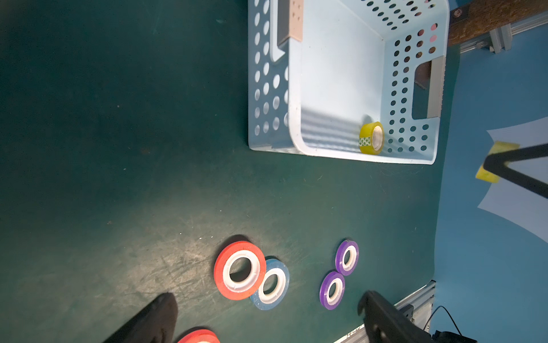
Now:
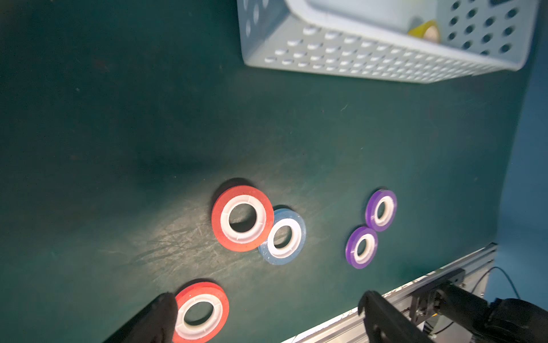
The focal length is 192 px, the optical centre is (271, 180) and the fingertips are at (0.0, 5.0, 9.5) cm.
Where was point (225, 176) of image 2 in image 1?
[228, 233]
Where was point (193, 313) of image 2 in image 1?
out of view
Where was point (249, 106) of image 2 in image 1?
[251, 178]
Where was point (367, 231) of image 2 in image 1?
[337, 276]
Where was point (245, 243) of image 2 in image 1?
[241, 291]
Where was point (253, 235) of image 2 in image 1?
[247, 285]
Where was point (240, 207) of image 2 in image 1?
[238, 259]
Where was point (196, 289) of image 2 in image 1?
[193, 337]
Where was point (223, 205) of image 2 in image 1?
[226, 259]
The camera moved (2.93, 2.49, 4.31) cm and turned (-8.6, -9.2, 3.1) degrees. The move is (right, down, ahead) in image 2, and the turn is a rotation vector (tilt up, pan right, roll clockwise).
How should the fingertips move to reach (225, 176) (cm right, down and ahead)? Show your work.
In image 1: (228, 233)
Lens distortion: small
Corrected for the turn = (228, 233) rotated by (8.6, 9.2, -3.1) degrees = (262, 203)
Disparity in x = 262 - 225 = 37 px
Pixels from centre = 262 - 271 = -9 px
Depth = (focal length · move right - pixels from centre · move ahead) / disparity = (192 · 2.93 - (-9) · 4.31) / 37 = (562.56 - (-38.79)) / 37 = 601.35 / 37 = 16.3 cm
Right of the camera = (x - centre x) · depth / focal length = (225 - 271) · 16.3 / 192 = -3.9 cm
Down from the camera = (y - centre y) · depth / focal length = (176 - 180) · 16.3 / 192 = -0.3 cm
From the fingertips = (right, down, depth) - fingertips = (-3.9, -0.3, 16.3) - (0.0, 5.0, 9.5) = (-3.9, -5.3, 6.8) cm
Between the fingers? no
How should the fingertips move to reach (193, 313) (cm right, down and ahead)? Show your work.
In image 1: out of view, so can't triangulate
Depth ≈ 17.0 cm
Right of the camera ≈ -6.8 cm
Down from the camera ≈ 11.0 cm
From the fingertips = (right, down, depth) - fingertips = (-6.8, 11.0, 17.0) - (0.0, 5.0, 9.5) = (-6.8, 6.0, 7.5) cm
Between the fingers? no
